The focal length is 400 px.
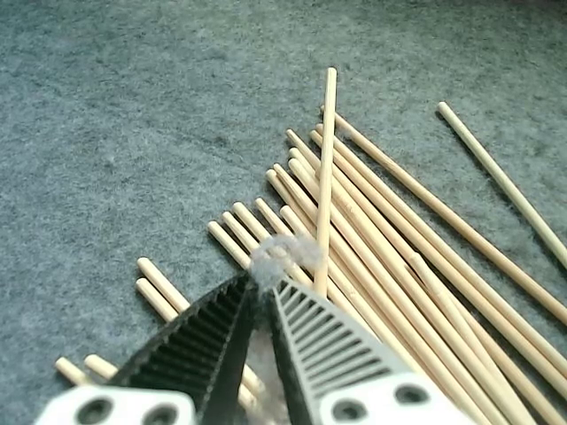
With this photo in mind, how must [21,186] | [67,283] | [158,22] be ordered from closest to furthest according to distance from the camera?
1. [67,283]
2. [21,186]
3. [158,22]

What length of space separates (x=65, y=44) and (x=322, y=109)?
173mm

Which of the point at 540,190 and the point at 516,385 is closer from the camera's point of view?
the point at 516,385

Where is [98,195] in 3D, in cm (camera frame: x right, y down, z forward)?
(-9.3, -0.9, 20.4)

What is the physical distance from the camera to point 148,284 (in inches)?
6.89

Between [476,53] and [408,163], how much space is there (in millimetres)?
108

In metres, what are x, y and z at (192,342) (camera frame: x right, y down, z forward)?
(-0.021, 0.030, 0.094)

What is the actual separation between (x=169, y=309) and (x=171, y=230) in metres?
0.041

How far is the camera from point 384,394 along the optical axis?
0.072 metres

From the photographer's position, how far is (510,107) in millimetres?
240

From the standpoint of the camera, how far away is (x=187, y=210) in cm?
20.0

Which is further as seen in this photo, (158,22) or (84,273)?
(158,22)

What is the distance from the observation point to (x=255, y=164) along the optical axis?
0.706 feet

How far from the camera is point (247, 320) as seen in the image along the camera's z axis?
11.7 centimetres

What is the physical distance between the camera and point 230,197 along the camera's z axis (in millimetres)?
205

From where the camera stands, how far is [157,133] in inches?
8.84

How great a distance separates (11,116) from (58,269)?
0.350 feet

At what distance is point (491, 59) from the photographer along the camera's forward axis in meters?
0.261

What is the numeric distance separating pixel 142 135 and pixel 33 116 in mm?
66

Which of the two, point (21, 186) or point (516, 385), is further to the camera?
point (21, 186)

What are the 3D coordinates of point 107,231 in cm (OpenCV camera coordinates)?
(-8.5, 0.9, 19.4)

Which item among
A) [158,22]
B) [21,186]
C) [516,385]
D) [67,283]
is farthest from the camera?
[158,22]

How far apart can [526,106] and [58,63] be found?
0.946ft
